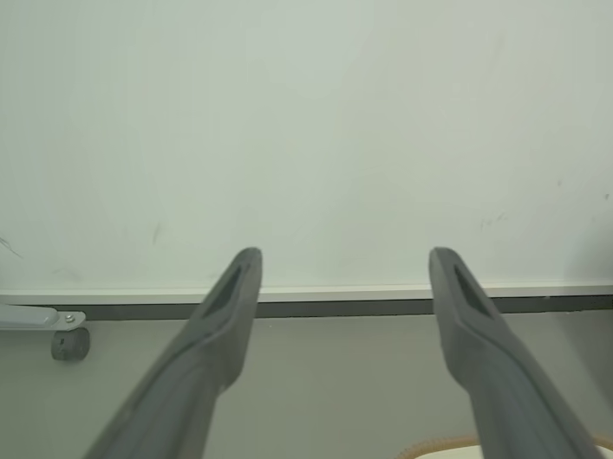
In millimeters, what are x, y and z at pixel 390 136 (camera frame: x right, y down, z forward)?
(127, -140, 623)

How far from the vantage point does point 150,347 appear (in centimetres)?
73.8

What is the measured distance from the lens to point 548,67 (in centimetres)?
56.6

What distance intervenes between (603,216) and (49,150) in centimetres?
89.6

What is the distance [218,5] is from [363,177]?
305 mm

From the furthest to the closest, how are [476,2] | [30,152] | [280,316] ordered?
[280,316] → [30,152] → [476,2]

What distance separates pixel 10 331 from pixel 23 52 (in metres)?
0.489

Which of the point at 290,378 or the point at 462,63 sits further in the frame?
the point at 290,378

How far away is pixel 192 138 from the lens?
2.085 ft

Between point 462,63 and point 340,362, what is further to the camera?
point 340,362

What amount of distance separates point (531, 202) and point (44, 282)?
85.3 centimetres

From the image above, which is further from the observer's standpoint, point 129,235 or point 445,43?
point 129,235

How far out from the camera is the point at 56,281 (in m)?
0.763

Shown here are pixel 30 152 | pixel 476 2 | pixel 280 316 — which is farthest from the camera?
pixel 280 316

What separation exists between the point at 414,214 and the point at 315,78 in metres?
0.266

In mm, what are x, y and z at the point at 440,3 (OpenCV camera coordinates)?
(174, -296, 536)

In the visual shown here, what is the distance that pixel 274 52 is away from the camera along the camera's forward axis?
1.886 ft

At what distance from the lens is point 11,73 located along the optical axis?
0.599m

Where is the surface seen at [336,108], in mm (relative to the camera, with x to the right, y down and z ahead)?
(45, -174, 607)

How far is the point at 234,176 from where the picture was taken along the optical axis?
661 mm

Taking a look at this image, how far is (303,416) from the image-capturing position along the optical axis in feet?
2.034

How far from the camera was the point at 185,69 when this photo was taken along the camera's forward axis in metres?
0.591

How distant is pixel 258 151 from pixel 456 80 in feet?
0.995
